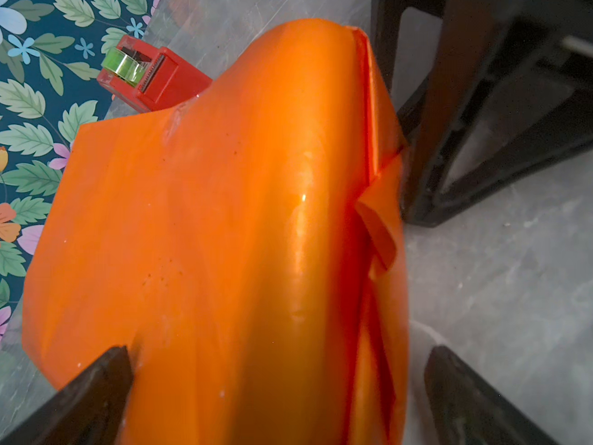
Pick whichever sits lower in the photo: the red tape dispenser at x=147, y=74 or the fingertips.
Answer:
The fingertips
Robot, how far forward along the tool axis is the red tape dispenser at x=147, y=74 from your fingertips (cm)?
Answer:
Approx. 19 cm
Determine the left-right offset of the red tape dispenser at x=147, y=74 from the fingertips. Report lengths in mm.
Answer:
Left 99 mm
